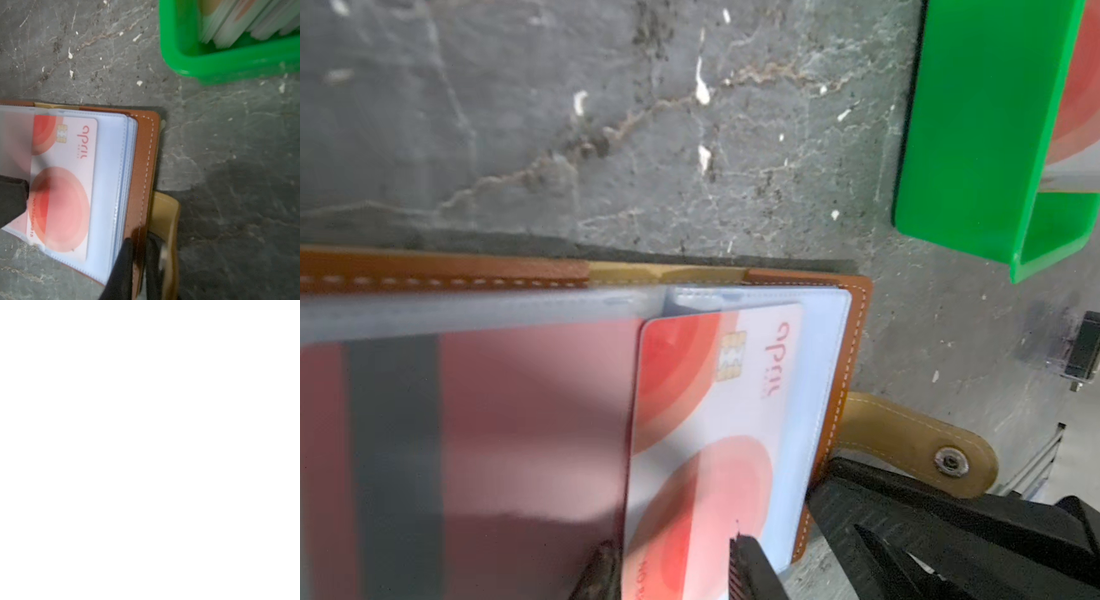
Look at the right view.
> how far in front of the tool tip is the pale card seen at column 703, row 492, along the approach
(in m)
0.018 metres
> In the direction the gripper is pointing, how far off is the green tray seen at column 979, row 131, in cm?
6.7 centimetres
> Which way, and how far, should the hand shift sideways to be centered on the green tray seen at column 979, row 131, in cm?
8.6 centimetres to the right
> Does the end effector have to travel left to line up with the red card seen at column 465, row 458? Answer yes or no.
Yes
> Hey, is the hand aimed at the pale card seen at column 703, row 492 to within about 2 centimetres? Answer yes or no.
Yes
